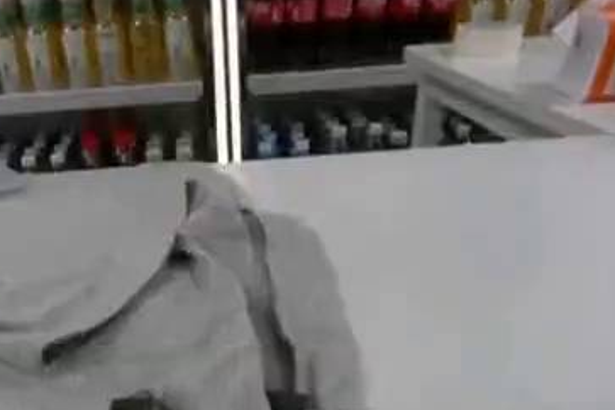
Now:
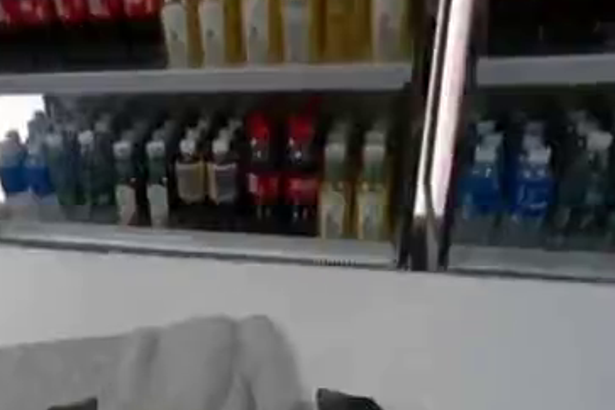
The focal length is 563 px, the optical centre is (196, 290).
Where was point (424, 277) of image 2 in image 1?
[203, 164]
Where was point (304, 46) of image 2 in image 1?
[117, 71]
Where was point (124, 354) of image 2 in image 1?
[33, 211]
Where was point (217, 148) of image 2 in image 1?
[55, 159]
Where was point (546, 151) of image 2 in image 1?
[306, 141]
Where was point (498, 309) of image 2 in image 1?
[242, 170]
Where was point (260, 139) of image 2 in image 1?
[91, 149]
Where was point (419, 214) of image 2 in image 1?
hidden
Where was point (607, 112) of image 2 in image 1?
[342, 113]
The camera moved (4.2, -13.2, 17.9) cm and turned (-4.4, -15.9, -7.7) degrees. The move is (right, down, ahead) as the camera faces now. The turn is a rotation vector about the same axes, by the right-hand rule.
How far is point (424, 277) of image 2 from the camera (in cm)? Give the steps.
Same point in image 1: (203, 164)
Lens distortion: small
With the camera's turn undone = (203, 164) rotated by (4.4, 15.9, 7.7) degrees = (387, 123)
Disparity in y = 123 − 277 = -154 px
Pixels from centre = 123 − 290 = -167 px
Depth = (focal length × move down − pixels from centre × move ahead) ÷ disparity = (563 × (-13.2) − (-167) × 17.9) ÷ (-154) = (-7431.6 − (-2989.3)) ÷ (-154) = -4442.3 ÷ (-154) = 28.8 cm
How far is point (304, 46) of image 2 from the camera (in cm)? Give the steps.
Same point in image 1: (117, 71)
Lens distortion: small
With the camera's turn undone = (117, 71) rotated by (4.4, 15.9, 7.7) degrees = (308, 19)
Disparity in y = 19 − 46 = -27 px
Pixels from centre = 19 − 290 = -271 px
Depth = (focal length × move down − pixels from centre × move ahead) ÷ disparity = (563 × (-13.2) − (-271) × 17.9) ÷ (-27) = (-7431.6 − (-4850.9)) ÷ (-27) = -2580.7 ÷ (-27) = 95.6 cm
